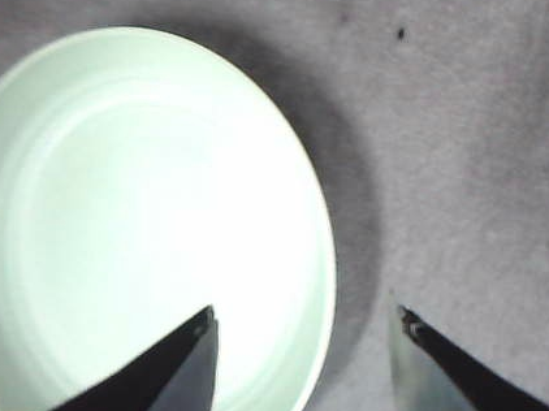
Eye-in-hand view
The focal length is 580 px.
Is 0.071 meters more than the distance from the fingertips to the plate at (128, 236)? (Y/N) N
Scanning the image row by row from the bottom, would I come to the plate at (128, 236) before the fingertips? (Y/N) N
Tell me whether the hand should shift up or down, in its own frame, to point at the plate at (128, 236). down
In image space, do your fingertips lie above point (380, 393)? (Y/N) Y
